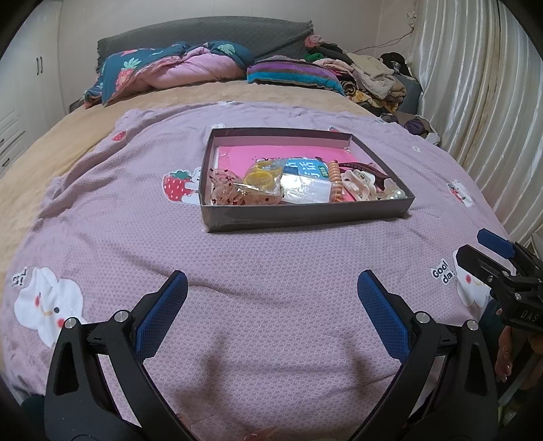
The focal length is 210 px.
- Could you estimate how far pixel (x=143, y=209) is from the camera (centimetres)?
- The camera is 24.2 cm from pixel (x=143, y=209).
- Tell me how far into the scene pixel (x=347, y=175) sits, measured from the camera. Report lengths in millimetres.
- The depth is 309 mm.
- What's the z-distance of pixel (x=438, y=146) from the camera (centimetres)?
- Maybe 121.8 cm.
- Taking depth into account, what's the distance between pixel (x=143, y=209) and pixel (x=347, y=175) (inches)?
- Somewhere around 11.9 in.
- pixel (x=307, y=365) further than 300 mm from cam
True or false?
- False.
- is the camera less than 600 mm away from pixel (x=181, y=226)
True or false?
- True.
